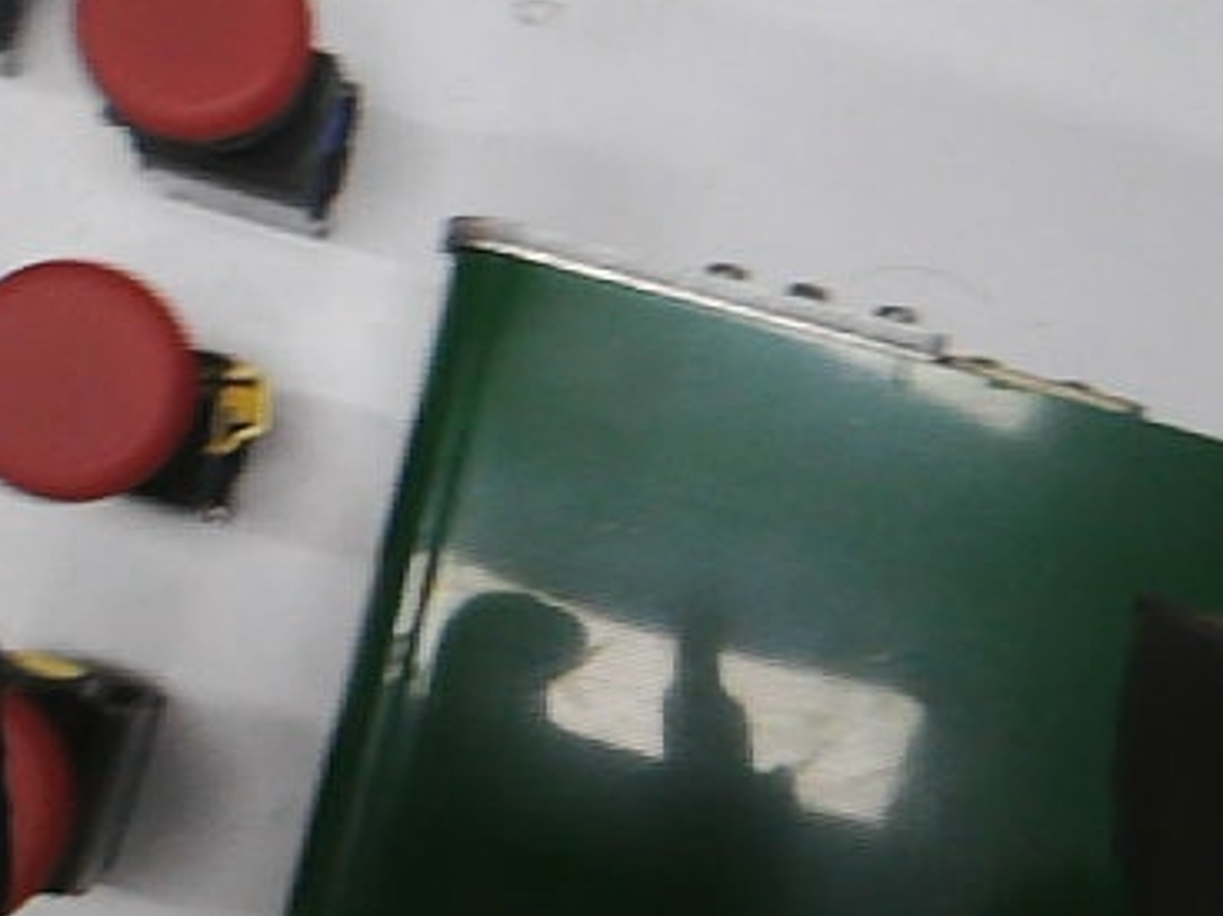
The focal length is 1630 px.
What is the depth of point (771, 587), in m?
0.252
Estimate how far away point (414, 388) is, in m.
0.325
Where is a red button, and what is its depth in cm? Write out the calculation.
Location: (191, 4)
Endpoints: (78, 26), (311, 26)
Size in pixels = 311 - 78 = 233 px
Physical size ≈ 3.6 cm
Depth = focal length * physical size / size in pixels = 1630 * 3.6 / 233 = 25.2 cm
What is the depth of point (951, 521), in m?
0.255
